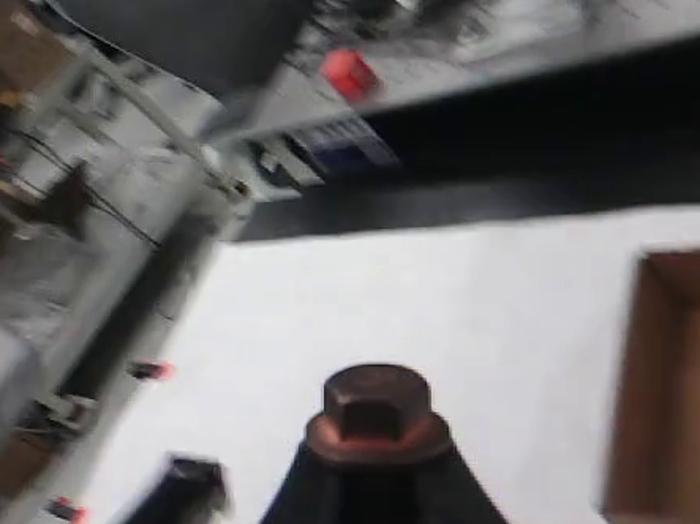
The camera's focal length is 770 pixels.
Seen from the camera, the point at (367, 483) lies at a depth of 98 millimetres.
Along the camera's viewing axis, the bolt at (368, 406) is 96 millimetres out.
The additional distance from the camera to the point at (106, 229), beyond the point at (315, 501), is 2110 millimetres.
